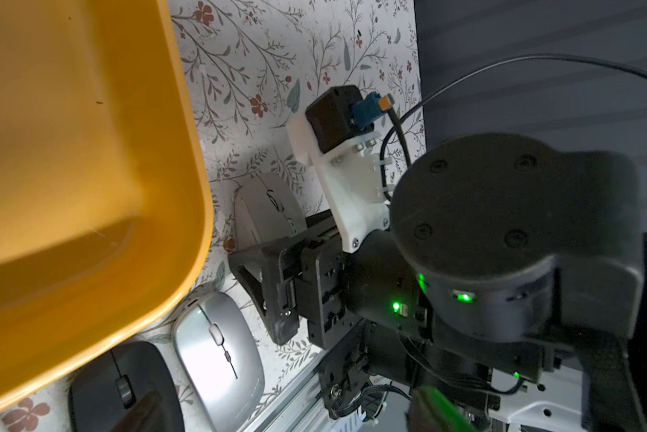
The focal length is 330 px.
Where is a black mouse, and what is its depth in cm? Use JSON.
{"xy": [129, 371], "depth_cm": 19.1}
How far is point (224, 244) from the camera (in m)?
0.258
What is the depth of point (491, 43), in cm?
50.0
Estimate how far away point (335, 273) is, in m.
0.191
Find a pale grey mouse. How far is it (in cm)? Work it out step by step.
Location: (213, 338)
Opposite edges: (189, 378), (256, 347)
Apparent span = √((256 - 189)² + (378 - 347)²) = 74 px
Actual span ≈ 5.3 cm
Depth = focal length × actual span / apparent span = 330 × 5.3 / 74 = 23.6 cm
